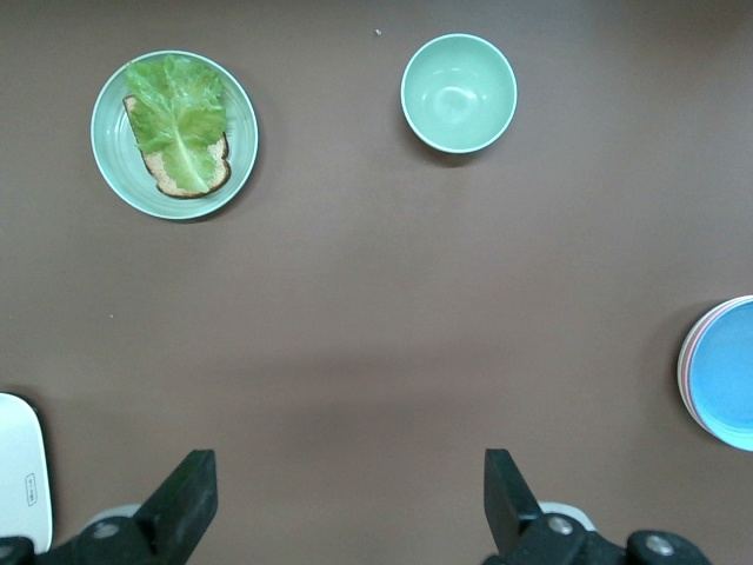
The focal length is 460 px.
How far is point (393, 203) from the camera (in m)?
0.582
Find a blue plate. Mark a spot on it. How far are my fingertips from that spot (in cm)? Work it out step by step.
Where the fingertips would meet: pixel (351, 460), depth: about 16.4 cm
Blue plate: pixel (724, 374), depth: about 59.5 cm
Forward = object depth - fingertip depth = 59.5 - 16.4 = 43.1 cm
Right of the fingertips: about 46.3 cm
Down from the fingertips: about 5.3 cm
Distance = sqrt(forward^2 + right^2 + down^2) = sqrt(43.1^2 + 46.3^2 + 5.3^2) = 63.5 cm
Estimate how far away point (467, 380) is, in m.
0.602
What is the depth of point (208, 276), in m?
0.584
